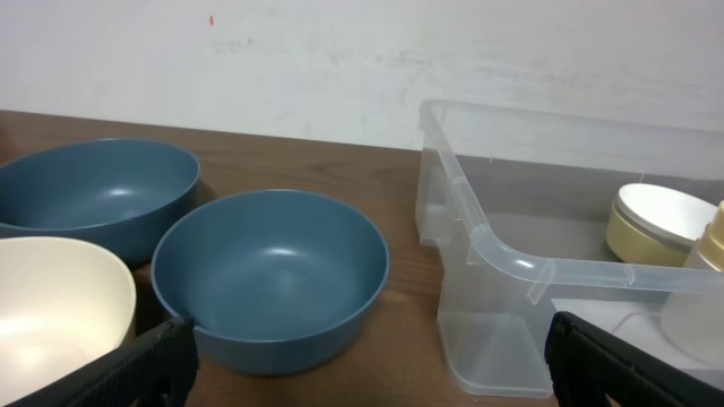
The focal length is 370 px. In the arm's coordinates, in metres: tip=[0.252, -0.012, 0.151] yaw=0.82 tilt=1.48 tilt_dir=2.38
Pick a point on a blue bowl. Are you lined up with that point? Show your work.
Blue bowl: pixel (269, 266)
Going straight down, the gripper lands: below the image
Gap right in the image ≈ -0.067 m
Gap up in the image ≈ 0.197 m
Image right, in the arm's axes = (cos(yaw), sin(yaw)) = (cos(0.82), sin(0.82)) = (0.682, 0.731)
Image up, in the arm's axes = (-sin(yaw), cos(yaw)) = (-0.731, 0.682)
Move = gap right × image right + gap up × image up = -0.067 × (0.682, 0.731) + 0.197 × (-0.731, 0.682) = (-0.190, 0.085) m
New position = tip + move = (0.252, -0.012) + (-0.190, 0.085) = (0.062, 0.073) m
Distance to move = √((-0.190)² + 0.085²) = 0.208 m
Lined up (within 0.02 m)? 0.208 ≥ 0.02, so no
